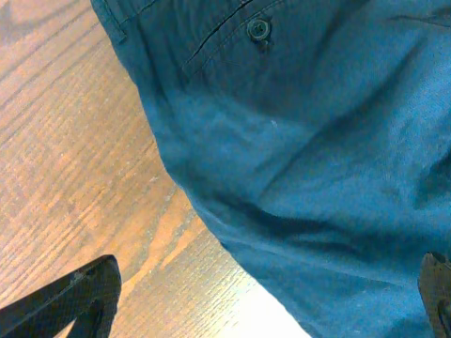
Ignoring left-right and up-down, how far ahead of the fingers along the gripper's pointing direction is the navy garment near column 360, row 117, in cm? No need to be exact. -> 11 cm.
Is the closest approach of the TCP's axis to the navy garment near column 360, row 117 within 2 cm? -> No.
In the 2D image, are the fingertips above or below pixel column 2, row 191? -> Below.
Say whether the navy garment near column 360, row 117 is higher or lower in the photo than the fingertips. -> Higher.
